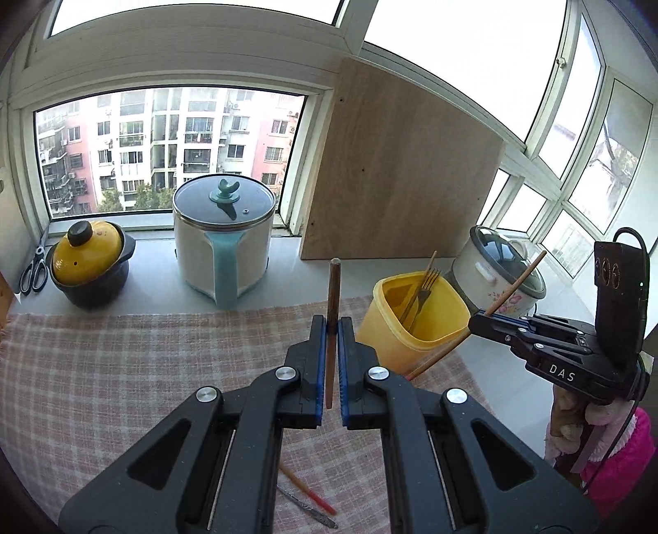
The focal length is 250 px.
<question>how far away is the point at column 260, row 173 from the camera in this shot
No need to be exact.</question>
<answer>53 centimetres</answer>
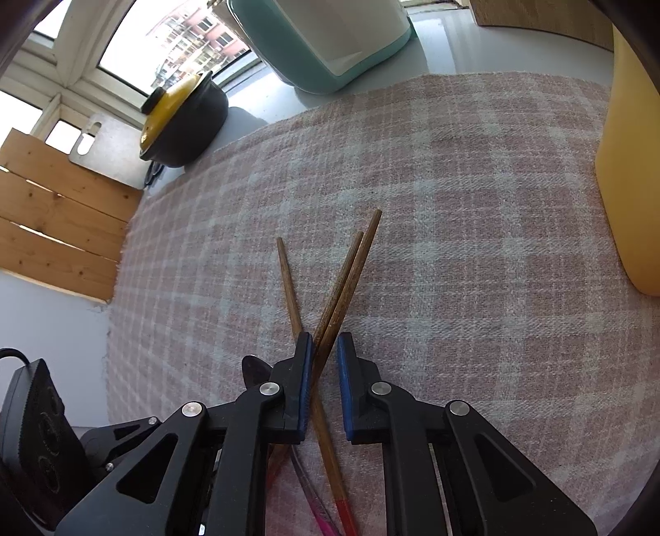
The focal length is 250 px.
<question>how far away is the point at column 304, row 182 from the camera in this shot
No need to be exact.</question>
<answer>18 centimetres</answer>
